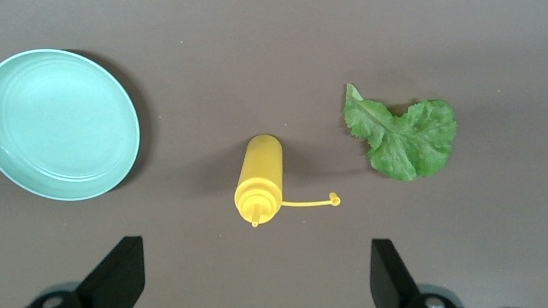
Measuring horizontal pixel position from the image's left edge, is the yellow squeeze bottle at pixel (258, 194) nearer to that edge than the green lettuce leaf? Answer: yes
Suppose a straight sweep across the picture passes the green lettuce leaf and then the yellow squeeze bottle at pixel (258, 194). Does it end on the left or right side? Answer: left
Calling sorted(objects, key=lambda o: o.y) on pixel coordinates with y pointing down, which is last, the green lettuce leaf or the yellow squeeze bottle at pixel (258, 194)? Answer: the yellow squeeze bottle
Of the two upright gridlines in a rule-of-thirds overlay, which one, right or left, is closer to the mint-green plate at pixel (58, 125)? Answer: left
